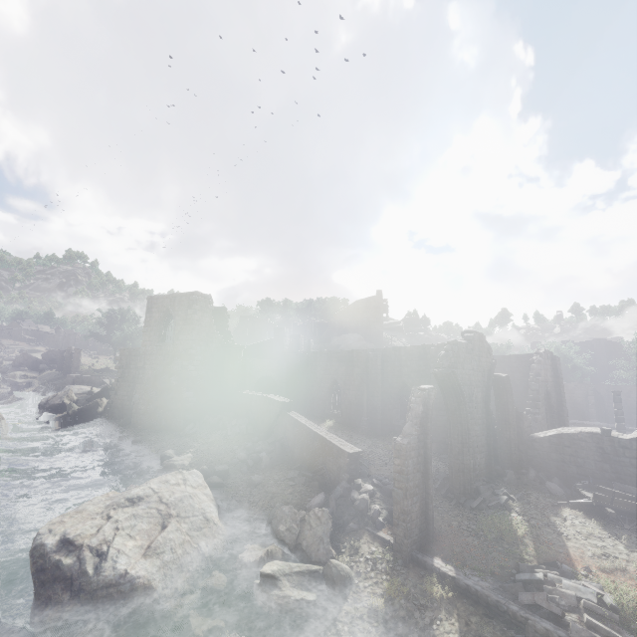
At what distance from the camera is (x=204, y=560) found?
11.6 metres

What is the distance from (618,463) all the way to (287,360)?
25736 mm

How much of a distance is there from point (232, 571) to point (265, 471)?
21.0ft

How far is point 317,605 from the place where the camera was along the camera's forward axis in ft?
31.4

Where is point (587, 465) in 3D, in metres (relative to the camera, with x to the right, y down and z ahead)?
(13.63, 7.43, 16.12)

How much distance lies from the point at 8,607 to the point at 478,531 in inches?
636

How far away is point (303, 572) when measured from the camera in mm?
10344

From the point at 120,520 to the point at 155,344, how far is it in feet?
62.7

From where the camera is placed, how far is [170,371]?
2620cm

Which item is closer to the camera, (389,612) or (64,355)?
(389,612)

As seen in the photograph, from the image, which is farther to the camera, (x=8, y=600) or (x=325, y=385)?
(x=325, y=385)

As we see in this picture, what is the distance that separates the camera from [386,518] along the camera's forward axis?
13.0m

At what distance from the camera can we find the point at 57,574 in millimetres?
8609

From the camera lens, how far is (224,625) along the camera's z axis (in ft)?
31.4

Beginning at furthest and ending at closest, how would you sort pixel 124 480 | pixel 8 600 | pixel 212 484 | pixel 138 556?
pixel 124 480 > pixel 212 484 > pixel 8 600 > pixel 138 556

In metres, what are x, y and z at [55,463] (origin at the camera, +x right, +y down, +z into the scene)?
(-17.71, 9.74, 21.42)

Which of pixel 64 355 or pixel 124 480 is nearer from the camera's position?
pixel 124 480

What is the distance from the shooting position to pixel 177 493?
505 inches

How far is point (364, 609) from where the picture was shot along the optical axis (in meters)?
9.37

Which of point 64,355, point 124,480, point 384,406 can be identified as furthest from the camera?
point 64,355

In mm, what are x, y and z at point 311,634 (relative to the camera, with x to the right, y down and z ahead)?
(-208, 8813, 8883)

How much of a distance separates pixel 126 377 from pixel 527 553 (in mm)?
32031

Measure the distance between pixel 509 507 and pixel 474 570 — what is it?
13.8 feet
